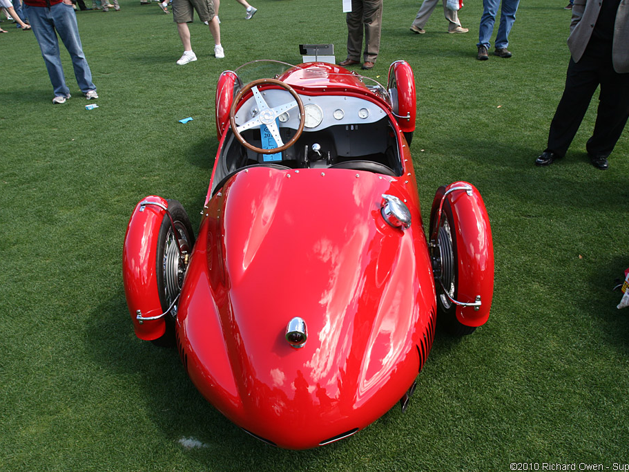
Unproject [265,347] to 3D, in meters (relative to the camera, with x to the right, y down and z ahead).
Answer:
(-0.20, 0.45, 1.82)

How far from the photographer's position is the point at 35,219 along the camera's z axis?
400 cm

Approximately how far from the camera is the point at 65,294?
313 cm

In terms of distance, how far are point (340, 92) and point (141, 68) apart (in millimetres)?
6074

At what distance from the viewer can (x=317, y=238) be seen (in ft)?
6.88

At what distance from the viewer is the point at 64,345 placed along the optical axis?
8.92ft

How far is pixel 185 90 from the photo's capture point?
6.92 m

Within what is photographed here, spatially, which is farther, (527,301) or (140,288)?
(527,301)

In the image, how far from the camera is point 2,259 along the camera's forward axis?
352 cm

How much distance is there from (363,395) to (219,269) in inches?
35.6

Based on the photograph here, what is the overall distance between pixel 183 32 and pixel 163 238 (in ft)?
21.8

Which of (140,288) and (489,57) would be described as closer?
(140,288)

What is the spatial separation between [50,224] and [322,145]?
97.1 inches

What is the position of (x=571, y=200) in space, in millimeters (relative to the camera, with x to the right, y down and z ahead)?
(2241, -313, 3841)

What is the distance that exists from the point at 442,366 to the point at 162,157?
12.6ft

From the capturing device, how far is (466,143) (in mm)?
4900

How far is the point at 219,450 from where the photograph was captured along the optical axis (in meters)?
2.10

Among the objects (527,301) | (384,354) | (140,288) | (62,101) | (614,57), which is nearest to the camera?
(384,354)

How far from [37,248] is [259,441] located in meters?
2.68

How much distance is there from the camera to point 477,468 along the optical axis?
6.42ft

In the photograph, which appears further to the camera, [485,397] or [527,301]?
[527,301]

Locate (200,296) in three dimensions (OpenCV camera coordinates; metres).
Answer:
(-0.55, 0.29, 2.16)

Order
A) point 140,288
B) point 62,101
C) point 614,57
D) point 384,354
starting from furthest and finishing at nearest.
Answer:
point 62,101
point 614,57
point 140,288
point 384,354
